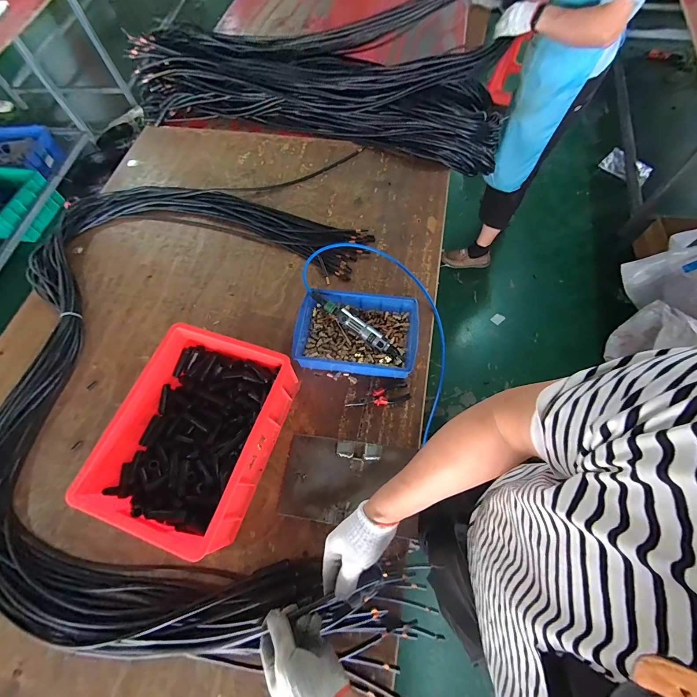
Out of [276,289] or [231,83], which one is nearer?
[276,289]

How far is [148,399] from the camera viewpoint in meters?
0.748

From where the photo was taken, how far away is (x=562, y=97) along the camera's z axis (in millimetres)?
1114

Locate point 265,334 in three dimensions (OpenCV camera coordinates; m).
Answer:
(-0.228, -0.039, 0.894)

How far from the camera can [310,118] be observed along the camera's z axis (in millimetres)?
1213

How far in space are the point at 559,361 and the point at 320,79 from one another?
5.377ft

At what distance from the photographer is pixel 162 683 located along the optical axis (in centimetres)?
59.4

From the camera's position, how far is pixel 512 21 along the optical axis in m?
1.017

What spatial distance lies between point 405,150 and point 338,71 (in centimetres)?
38.2

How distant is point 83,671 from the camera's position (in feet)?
1.986

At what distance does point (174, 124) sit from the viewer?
4.201 feet

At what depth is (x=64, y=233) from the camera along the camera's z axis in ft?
3.367

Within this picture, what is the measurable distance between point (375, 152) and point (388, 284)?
22.14 inches

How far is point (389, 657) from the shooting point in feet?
1.920

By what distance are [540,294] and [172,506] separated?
1.905 m

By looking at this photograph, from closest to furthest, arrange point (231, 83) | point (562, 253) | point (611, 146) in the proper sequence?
point (231, 83)
point (562, 253)
point (611, 146)

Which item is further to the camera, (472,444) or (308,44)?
(308,44)

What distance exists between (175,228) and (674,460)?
1247 mm

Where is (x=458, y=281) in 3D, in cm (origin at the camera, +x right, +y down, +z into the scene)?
(61.8, -37.7, 181.9)

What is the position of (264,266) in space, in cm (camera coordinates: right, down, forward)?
(-25.8, -25.1, 99.1)

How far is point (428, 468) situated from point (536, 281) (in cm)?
172.0

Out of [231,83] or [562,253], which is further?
[562,253]

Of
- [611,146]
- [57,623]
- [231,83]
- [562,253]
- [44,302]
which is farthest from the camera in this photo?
[611,146]
